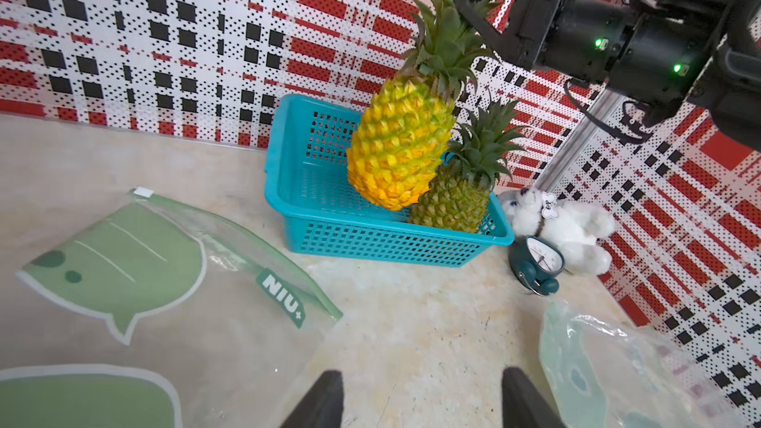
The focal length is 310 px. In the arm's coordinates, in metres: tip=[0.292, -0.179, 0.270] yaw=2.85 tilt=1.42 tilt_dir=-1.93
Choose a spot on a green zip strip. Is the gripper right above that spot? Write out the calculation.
Green zip strip: pixel (320, 296)
Where the gripper would land: below the picture
Offset right in the picture ≈ -0.026 m
Offset up in the picture ≈ 0.199 m
Picture right, in the arm's axes = (cos(yaw), sin(yaw)) = (cos(2.85), sin(2.85)) = (-0.958, 0.287)
Picture up, in the arm's axes = (-sin(yaw), cos(yaw)) = (-0.287, -0.958)
Move = offset right · picture right + offset up · picture up = -0.026 · (-0.958, 0.287) + 0.199 · (-0.287, -0.958) = (-0.032, -0.198) m
New position = tip + move = (0.292, -0.179) + (-0.032, -0.198) = (0.260, -0.377) m
Length of the move = √((-0.032)² + (-0.198)²) = 0.201 m
Lined up (within 0.02 m)? 0.201 ≥ 0.02, so no
